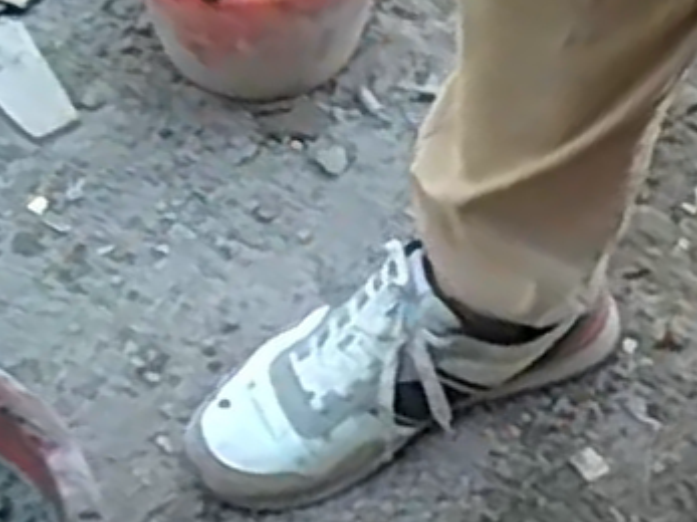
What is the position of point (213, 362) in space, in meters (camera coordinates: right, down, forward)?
(-0.090, 0.068, 0.935)

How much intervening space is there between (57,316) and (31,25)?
1.011 feet

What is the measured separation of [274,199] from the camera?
3.326 feet

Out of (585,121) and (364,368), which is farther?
(364,368)

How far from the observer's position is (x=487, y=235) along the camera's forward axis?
75.5 cm

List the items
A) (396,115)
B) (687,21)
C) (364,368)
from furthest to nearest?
(396,115) > (364,368) > (687,21)

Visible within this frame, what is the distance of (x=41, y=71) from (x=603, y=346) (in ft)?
1.639

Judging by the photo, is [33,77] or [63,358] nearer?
[63,358]

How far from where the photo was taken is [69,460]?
0.661 m

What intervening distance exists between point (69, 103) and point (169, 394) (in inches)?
10.98

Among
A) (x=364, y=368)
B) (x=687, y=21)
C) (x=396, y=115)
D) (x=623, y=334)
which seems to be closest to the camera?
(x=687, y=21)

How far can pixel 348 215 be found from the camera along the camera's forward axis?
1003 millimetres

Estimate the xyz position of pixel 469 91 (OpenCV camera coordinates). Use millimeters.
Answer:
(62, -88, 727)

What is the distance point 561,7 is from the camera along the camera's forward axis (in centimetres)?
64.1

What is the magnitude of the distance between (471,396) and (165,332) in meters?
0.216

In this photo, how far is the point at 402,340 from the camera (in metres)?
0.807

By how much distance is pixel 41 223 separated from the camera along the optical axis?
101.4 centimetres

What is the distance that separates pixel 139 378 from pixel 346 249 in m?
0.172

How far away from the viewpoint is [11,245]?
1012 mm

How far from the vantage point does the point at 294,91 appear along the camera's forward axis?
1073mm

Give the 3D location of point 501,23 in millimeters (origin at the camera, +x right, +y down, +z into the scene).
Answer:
(72, -113, 665)

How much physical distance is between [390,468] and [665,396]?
0.597 ft

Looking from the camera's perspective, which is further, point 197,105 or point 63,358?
point 197,105
